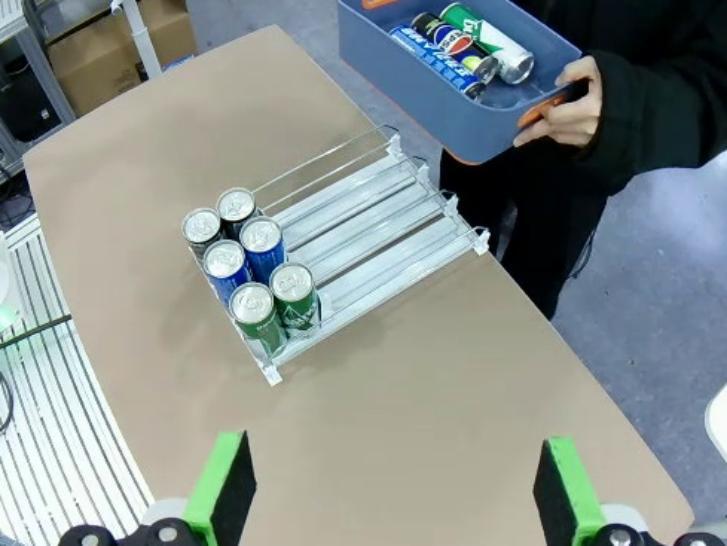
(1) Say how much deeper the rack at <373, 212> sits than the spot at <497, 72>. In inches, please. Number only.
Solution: 8.0
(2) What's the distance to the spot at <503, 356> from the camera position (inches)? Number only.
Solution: 28.3
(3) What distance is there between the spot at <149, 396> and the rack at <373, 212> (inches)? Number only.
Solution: 17.0
